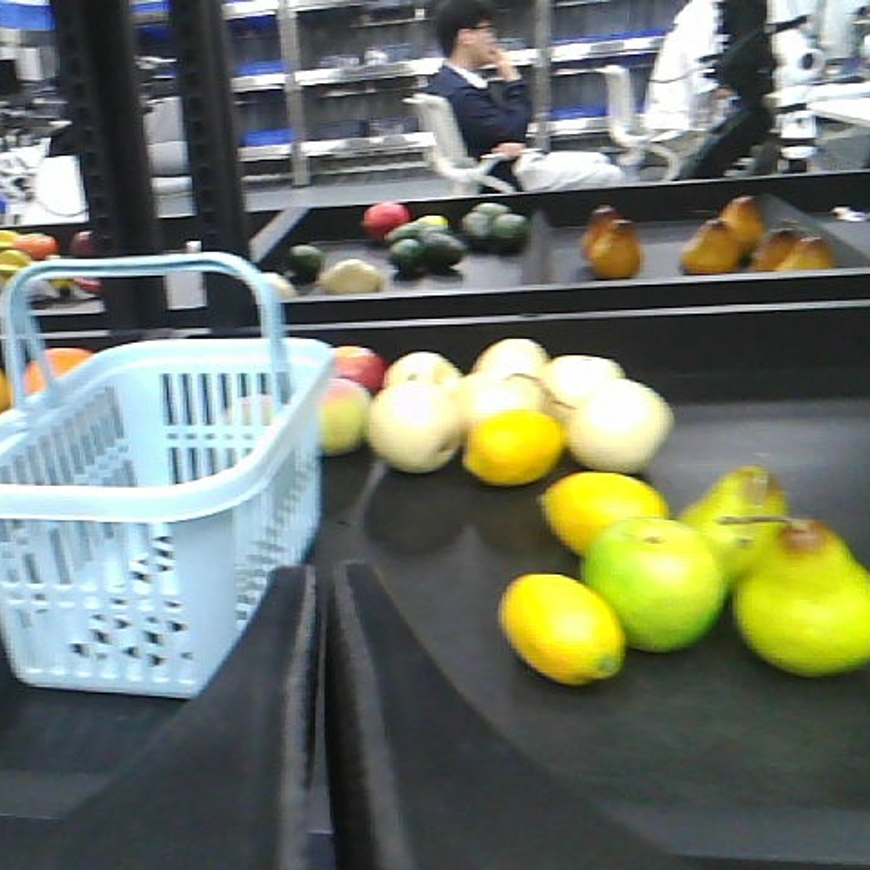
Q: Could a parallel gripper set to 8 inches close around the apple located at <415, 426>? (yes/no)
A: Yes
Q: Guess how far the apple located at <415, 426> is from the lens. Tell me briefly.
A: Estimated at 30.3 inches.
